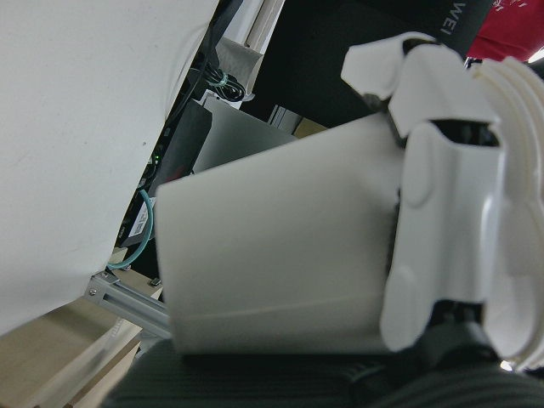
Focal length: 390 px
- Relative to the camera, is the surface at (51, 164) nearer than the surface at (217, 306)? (Y/N)
- N.
- I need the actual distance from the surface at (217, 306) to the surface at (229, 259), not the on-screen one. In mm, please. Roughly is fine.
- About 12 mm.
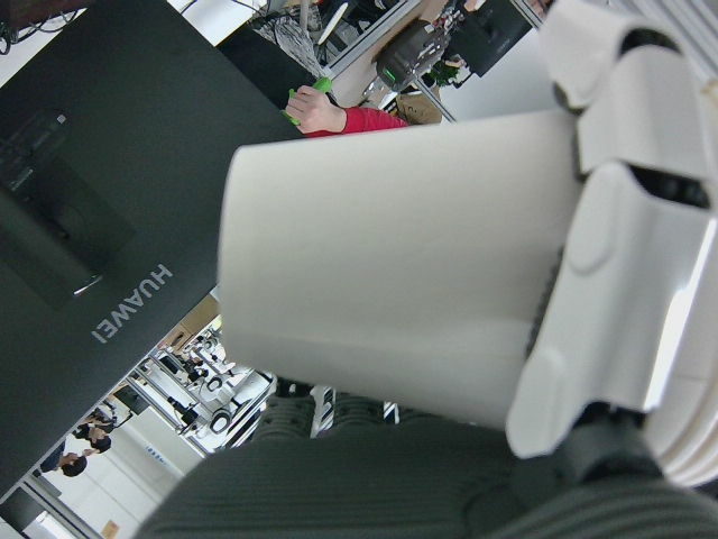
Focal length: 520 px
- Relative to the camera, is the surface at (132, 335) nearer than the surface at (495, 262)? (Y/N)
- N.
- I need the actual distance from the surface at (132, 335) to the surface at (495, 262), not the on-screen one. In mm, please. Roughly is fine.
- About 551 mm.
